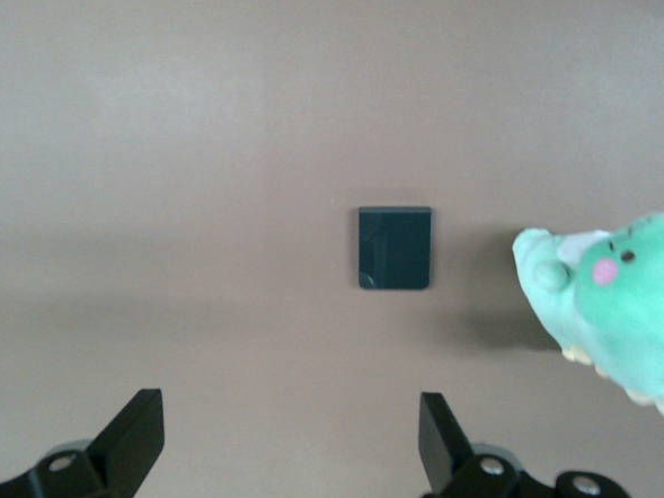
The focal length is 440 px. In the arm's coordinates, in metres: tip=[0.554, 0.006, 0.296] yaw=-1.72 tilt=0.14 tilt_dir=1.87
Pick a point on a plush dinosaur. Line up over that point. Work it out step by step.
Plush dinosaur: at (621, 310)
Where the gripper would land: (347, 251)
Error right in the picture ~ 0.184 m
Error up in the picture ~ -0.005 m
Picture right, in the arm's axes = (cos(yaw), sin(yaw)) = (cos(-1.72), sin(-1.72)) = (-0.149, -0.989)
Picture up, in the arm's axes = (-sin(yaw), cos(yaw)) = (0.989, -0.149)
Move = error right * picture right + error up * picture up = 0.184 * (-0.149, -0.989) + (-0.005) * (0.989, -0.149) = (-0.032, -0.181) m
Target = tip + move = (0.554, 0.006) + (-0.032, -0.181) = (0.522, -0.175) m
Distance to move = sqrt((-0.032)**2 + (-0.181)**2) = 0.184 m
Lined up before moving (within 0.02 m)? 0.184 >= 0.02, so no
